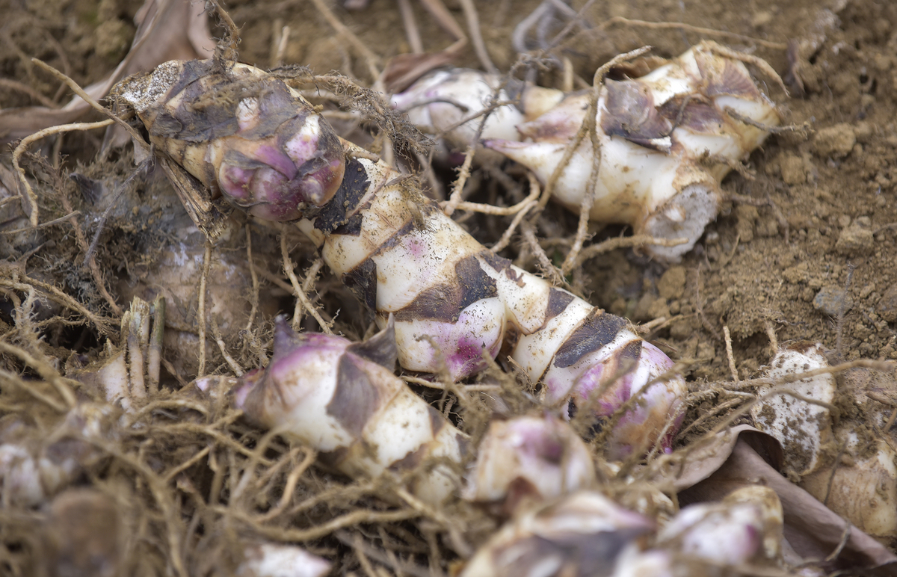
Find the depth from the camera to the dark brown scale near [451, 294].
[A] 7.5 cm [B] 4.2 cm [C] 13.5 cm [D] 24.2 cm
[D] 24.2 cm

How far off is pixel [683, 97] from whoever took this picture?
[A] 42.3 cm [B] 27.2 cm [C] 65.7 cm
[B] 27.2 cm

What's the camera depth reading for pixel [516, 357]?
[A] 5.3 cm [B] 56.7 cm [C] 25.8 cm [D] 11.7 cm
[C] 25.8 cm

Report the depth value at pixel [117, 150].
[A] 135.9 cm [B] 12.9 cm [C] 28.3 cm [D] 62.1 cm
[C] 28.3 cm

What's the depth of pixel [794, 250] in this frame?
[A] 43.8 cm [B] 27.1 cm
[B] 27.1 cm

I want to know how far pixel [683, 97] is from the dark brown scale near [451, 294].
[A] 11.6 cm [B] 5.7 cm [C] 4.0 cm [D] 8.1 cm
[A] 11.6 cm

